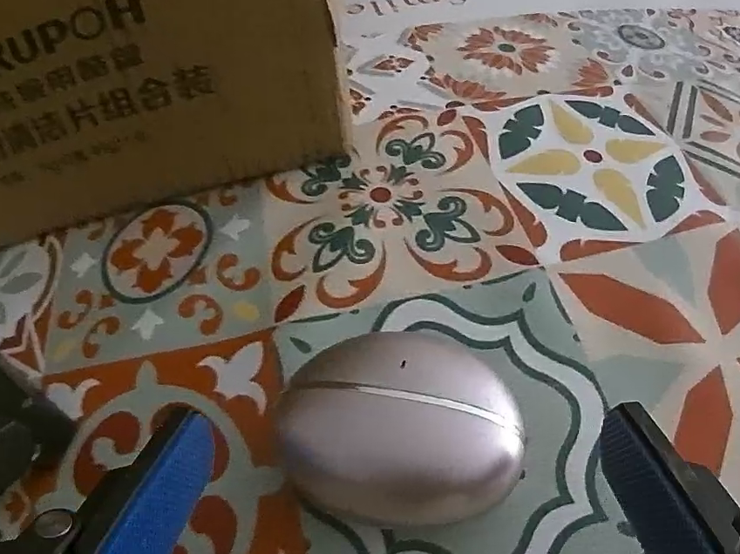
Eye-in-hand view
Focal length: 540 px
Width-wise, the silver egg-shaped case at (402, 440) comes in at 0.059 meters.
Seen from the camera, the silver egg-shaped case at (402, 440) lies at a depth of 0.116 meters.
